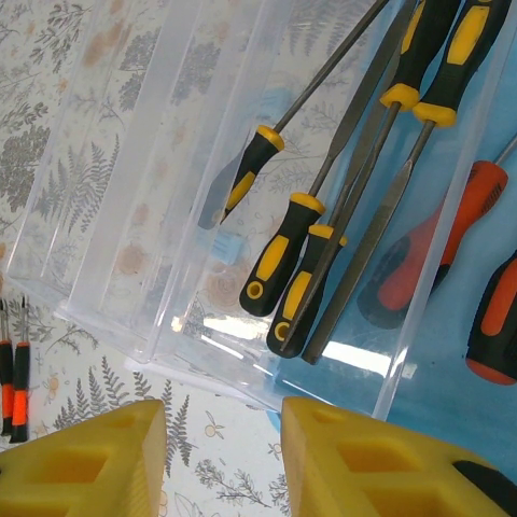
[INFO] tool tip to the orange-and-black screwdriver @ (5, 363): 41.0 cm
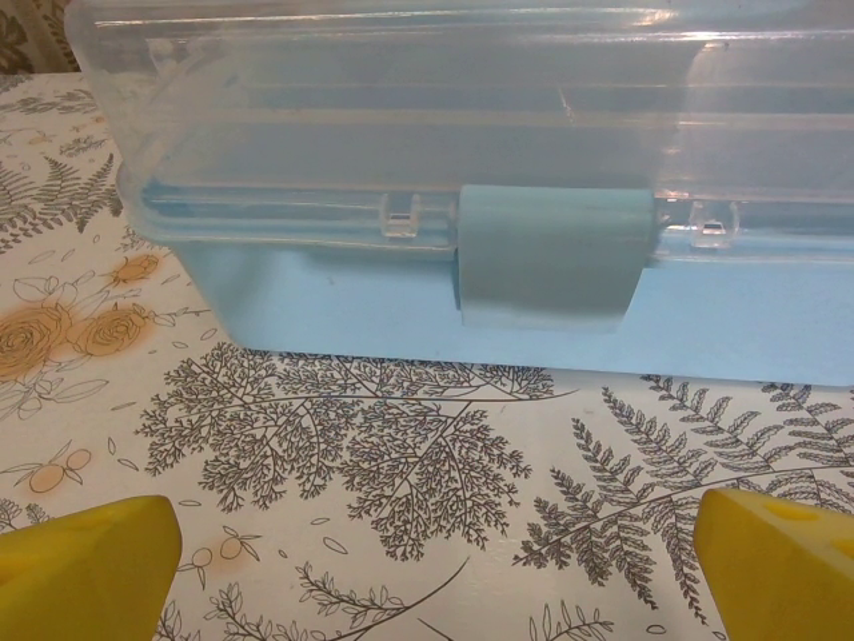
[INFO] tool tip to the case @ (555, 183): 8.7 cm
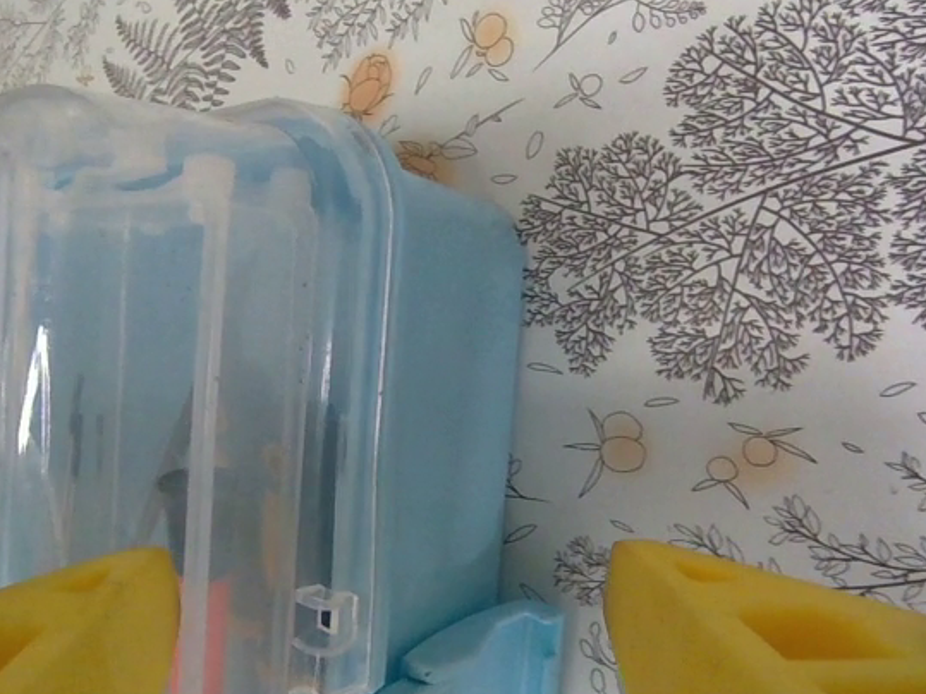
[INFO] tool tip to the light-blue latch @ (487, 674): 7.8 cm
